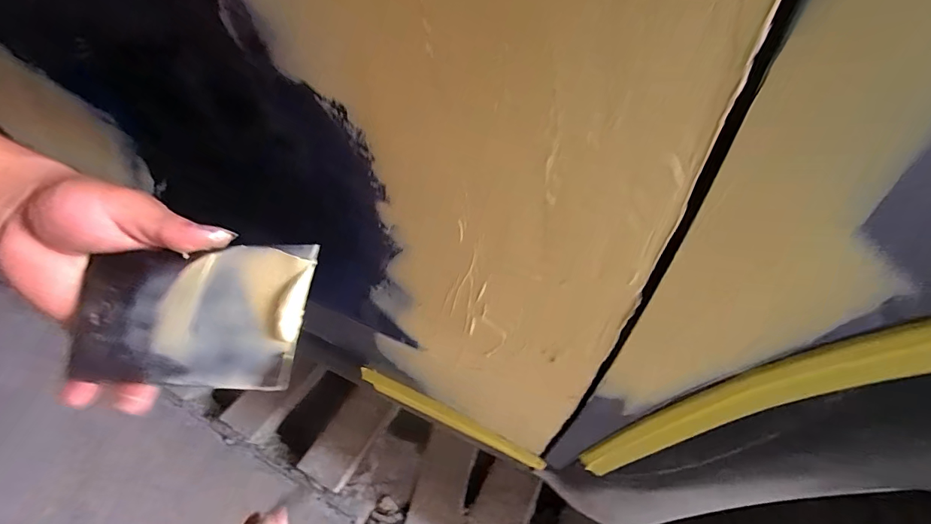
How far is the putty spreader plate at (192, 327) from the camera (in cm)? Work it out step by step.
Endpoints: (75, 308), (302, 319)
True span ≈ 12.0 cm
Span in pixels = √((302 − 75)² + (319 − 308)²) = 227 px
Focal length ≈ 430 px
Depth = focal length × true span / span in pixels = 430 × 12.0 / 227 = 22.7 cm
